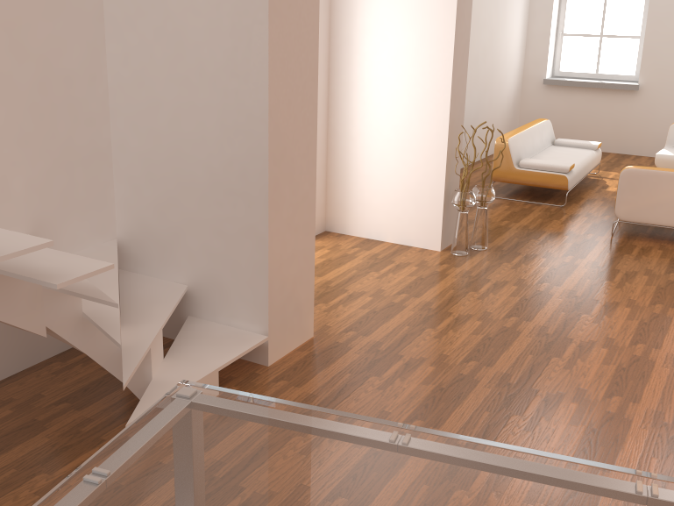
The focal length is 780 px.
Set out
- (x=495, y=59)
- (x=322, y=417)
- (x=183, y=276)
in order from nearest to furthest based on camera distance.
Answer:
(x=322, y=417), (x=183, y=276), (x=495, y=59)

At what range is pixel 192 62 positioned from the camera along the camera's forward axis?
13.6ft

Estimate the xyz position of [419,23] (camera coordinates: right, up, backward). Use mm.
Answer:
(656, 1830, -6174)

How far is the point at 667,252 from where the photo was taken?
6.75 metres

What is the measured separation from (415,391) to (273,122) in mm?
1616

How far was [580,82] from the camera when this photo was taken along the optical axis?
11313 mm

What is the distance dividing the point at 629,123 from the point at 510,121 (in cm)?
167

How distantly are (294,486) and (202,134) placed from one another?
2.58 m

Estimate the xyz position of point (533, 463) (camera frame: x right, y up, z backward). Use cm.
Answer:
(55, -59, -220)

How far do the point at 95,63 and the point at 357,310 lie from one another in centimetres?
229

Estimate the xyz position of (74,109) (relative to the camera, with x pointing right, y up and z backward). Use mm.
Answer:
(-1462, 799, -4285)

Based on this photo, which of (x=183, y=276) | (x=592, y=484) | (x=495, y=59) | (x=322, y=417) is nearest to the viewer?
(x=592, y=484)

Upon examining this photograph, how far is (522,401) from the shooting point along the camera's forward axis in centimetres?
412

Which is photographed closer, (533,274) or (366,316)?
(366,316)

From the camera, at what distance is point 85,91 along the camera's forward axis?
4.34 metres

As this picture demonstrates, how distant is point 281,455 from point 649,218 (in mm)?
5651

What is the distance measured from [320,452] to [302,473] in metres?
0.12

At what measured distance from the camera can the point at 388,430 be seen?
2350mm

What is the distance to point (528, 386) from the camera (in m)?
4.28

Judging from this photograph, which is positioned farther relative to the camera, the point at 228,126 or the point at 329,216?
the point at 329,216

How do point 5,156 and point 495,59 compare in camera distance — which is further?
point 495,59

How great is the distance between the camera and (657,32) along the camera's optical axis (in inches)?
423

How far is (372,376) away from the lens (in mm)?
4336
